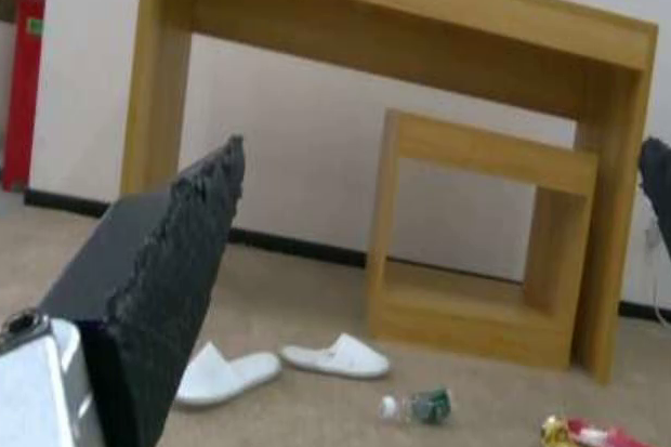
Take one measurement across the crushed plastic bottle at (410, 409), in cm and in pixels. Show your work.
Actual span ≈ 15.4 cm
Edge pixels: (379, 414), (452, 404)
Span in pixels = √((452 − 379)² + (414 − 404)²) = 74 px
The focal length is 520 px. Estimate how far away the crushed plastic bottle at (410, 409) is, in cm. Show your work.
Depth = focal length × actual span / span in pixels = 520 × 15.4 / 74 = 108.2 cm
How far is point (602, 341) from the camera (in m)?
1.448
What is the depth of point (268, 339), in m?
1.282
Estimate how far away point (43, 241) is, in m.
1.554
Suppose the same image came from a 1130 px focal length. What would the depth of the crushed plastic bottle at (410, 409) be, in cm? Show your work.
Depth = focal length × actual span / span in pixels = 1130 × 15.4 / 74 = 235.2 cm
